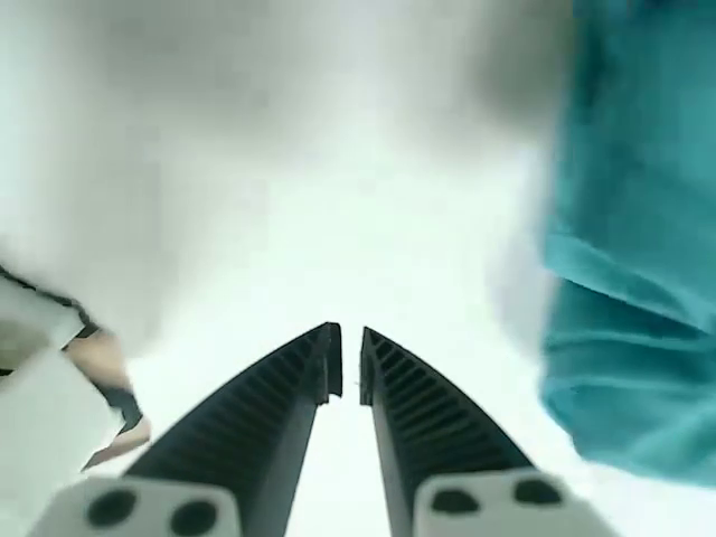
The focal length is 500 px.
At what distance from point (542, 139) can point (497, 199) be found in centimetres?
2.1

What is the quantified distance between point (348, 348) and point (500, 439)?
0.103 meters

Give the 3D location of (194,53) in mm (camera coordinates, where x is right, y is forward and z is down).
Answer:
(-51, 147, -63)

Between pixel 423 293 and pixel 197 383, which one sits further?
pixel 197 383

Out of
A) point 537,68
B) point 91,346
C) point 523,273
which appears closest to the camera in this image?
point 537,68

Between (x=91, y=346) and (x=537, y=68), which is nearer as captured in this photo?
(x=537, y=68)

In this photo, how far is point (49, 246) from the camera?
18.8 cm

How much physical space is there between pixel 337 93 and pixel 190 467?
107 millimetres

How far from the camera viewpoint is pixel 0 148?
0.170 meters

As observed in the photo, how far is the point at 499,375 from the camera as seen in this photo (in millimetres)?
185

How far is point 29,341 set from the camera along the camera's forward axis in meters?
0.192

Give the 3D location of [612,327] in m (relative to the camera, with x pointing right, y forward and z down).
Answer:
(0.075, 0.156, 0.018)

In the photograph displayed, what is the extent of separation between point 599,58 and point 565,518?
0.369 feet

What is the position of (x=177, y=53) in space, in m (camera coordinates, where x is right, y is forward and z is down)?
(-0.056, 0.148, -0.063)

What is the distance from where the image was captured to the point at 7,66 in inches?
6.16

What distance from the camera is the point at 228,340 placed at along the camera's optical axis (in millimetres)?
197

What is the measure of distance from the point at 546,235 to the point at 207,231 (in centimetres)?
11.2

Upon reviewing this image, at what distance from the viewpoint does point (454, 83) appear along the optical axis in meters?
0.141

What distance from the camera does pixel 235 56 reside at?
0.146m

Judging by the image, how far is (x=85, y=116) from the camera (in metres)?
0.161

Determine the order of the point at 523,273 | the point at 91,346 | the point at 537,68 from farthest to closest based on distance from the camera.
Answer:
the point at 91,346 → the point at 523,273 → the point at 537,68

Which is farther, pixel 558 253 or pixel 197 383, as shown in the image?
pixel 197 383
